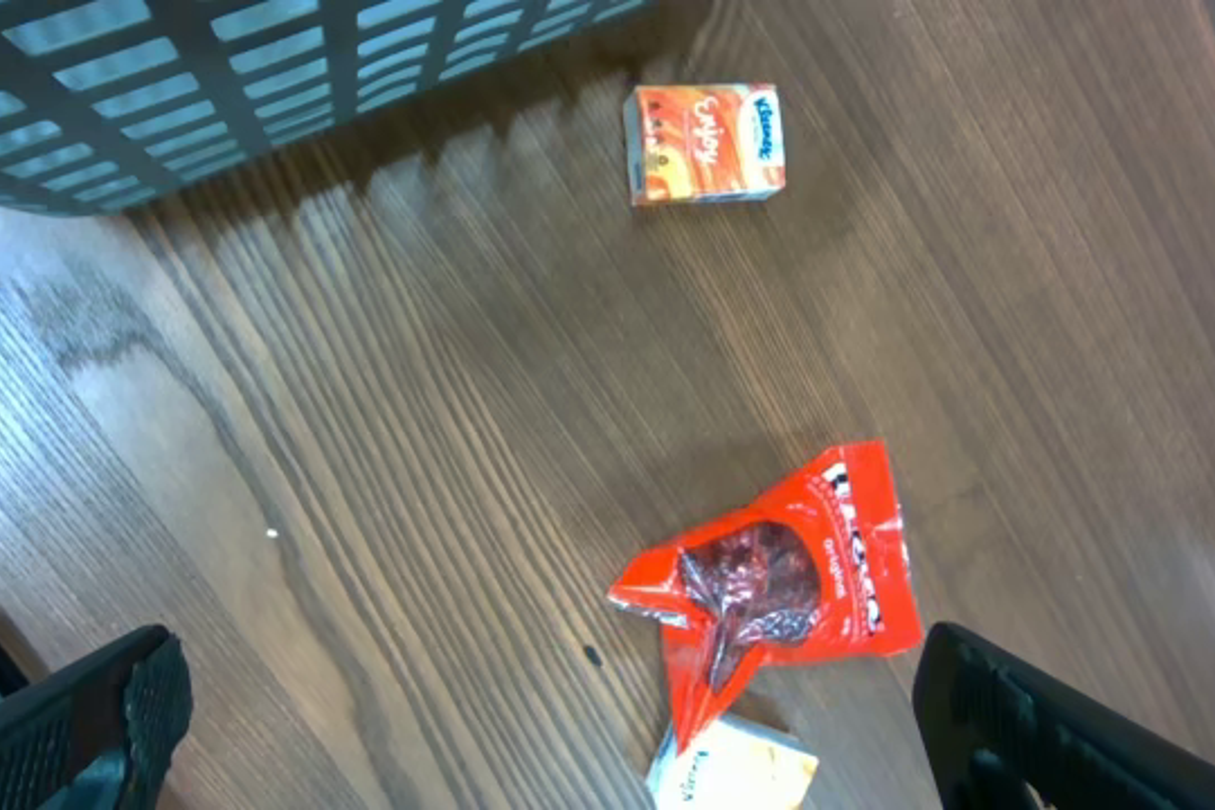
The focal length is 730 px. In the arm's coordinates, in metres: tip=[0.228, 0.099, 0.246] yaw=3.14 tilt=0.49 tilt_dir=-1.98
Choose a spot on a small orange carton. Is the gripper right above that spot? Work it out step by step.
Small orange carton: at (703, 127)
Where the gripper would land: (432, 473)
Error right in the image ≈ 0.124 m
Error up in the image ≈ 0.167 m
Image right, in the arm's axes = (cos(yaw), sin(yaw)) = (cos(3.14), sin(3.14)) = (-1.000, 0.002)
Image up, in the arm's axes = (-sin(yaw), cos(yaw)) = (-0.002, -1.000)
Move = error right × image right + error up × image up = 0.124 × (-1.000, 0.002) + 0.167 × (-0.002, -1.000) = (-0.124, -0.167) m
Goal = tip + move = (0.228, 0.099) + (-0.124, -0.167) = (0.104, -0.068) m
Length of the move = √((-0.124)² + (-0.167)²) = 0.208 m
Lined up (within 0.02 m)? 0.208 ≥ 0.02, so no
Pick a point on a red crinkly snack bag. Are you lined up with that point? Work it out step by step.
Red crinkly snack bag: at (779, 586)
Where the gripper would land: (432, 473)
Error right in the image ≈ 0.159 m
Error up in the image ≈ -0.050 m
Image right, in the arm's axes = (cos(yaw), sin(yaw)) = (cos(3.14), sin(3.14)) = (-1.000, 0.002)
Image up, in the arm's axes = (-sin(yaw), cos(yaw)) = (-0.002, -1.000)
Move = error right × image right + error up × image up = 0.159 × (-1.000, 0.002) + (-0.050) × (-0.002, -1.000) = (-0.159, 0.050) m
Goal = tip + move = (0.228, 0.099) + (-0.159, 0.050) = (0.069, 0.149) m
Length of the move = √((-0.159)² + 0.050²) = 0.167 m
Lined up (within 0.02 m)? 0.167 ≥ 0.02, so no
